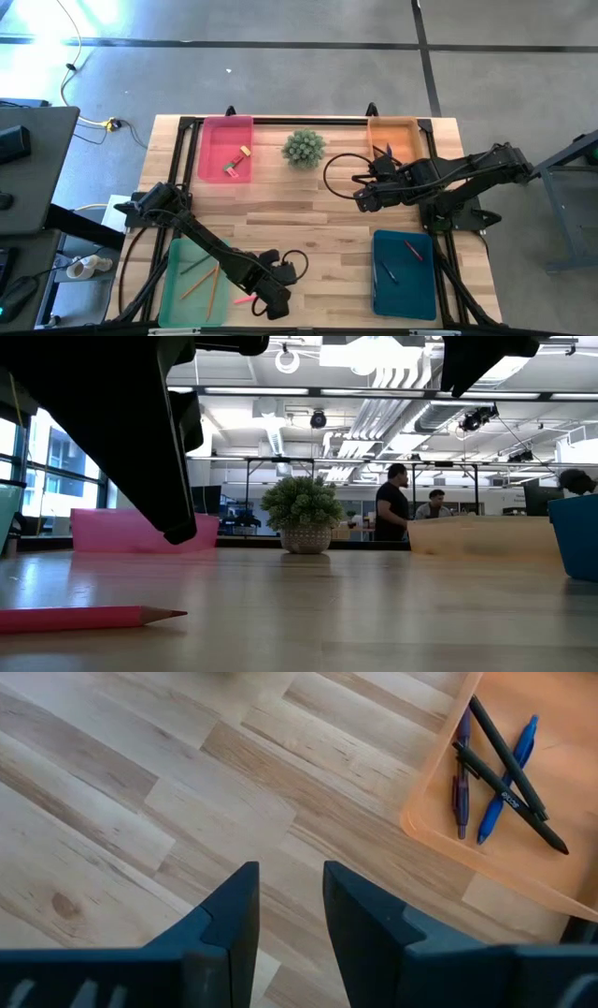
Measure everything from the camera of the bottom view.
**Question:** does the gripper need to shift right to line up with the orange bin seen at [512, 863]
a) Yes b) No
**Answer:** a)

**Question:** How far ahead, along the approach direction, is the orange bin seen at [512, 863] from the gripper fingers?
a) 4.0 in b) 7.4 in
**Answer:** b)

